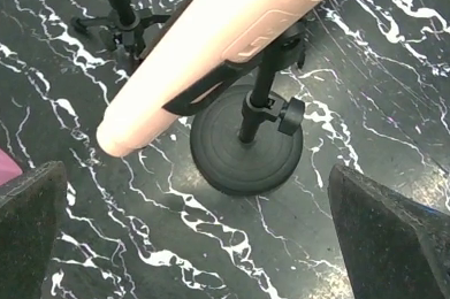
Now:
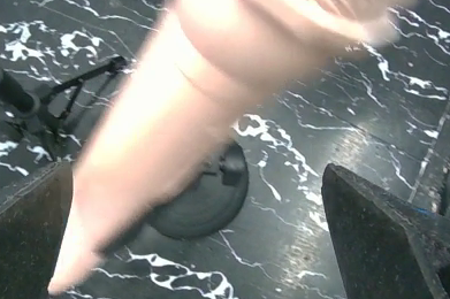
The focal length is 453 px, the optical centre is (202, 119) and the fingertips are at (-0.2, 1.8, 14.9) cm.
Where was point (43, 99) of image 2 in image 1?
[142, 20]
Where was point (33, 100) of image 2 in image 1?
[135, 17]
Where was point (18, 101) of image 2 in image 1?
[123, 13]
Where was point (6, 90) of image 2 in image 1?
out of view
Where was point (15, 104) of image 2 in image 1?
[120, 14]
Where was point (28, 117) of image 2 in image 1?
[126, 31]
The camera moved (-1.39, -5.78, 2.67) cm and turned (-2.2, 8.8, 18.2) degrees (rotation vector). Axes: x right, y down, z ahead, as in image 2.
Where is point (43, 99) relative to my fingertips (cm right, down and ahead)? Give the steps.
In image 1: (142, 20)
Lens distortion: small
Without the rotation = (142, 20) rotated by (2.2, -8.8, -18.2) degrees = (37, 34)
Shift in y = 34 − 99 = -65 px
Pixels from centre = 34 − 119 = -85 px
Depth = (focal length × move down − pixels from centre × move ahead) / shift = (453 × (-5.78) − (-85) × 2.67) / (-65) = (-2618.34 − (-226.95)) / (-65) = -2391.39 / (-65) = 36.8 cm
Right of the camera = (x − centre x) × depth / focal length = (43 − 202) × 36.8 / 453 = -12.9 cm
Down from the camera = (y − centre y) × depth / focal length = (99 − 119) × 36.8 / 453 = -1.6 cm
Offset = (right, down, depth) − fingertips = (-12.9, -1.6, 36.8) − (-0.2, 1.8, 14.9) = (-12.7, -3.4, 21.9) cm
Between the fingers? no
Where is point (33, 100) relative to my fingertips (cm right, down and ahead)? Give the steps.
In image 1: (135, 17)
Lens distortion: small
Without the rotation = (135, 17) rotated by (2.2, -8.8, -18.2) degrees = (29, 33)
Shift in y = 33 − 100 = -67 px
Pixels from centre = 33 − 119 = -86 px
Depth = (focal length × move down − pixels from centre × move ahead) / shift = (453 × (-5.78) − (-86) × 2.67) / (-67) = (-2618.34 − (-229.62)) / (-67) = -2388.72 / (-67) = 35.7 cm
Right of the camera = (x − centre x) × depth / focal length = (33 − 202) × 35.7 / 453 = -13.3 cm
Down from the camera = (y − centre y) × depth / focal length = (100 − 119) × 35.7 / 453 = -1.5 cm
Offset = (right, down, depth) − fingertips = (-13.3, -1.5, 35.7) − (-0.2, 1.8, 14.9) = (-13.1, -3.3, 20.8) cm
Between the fingers? no
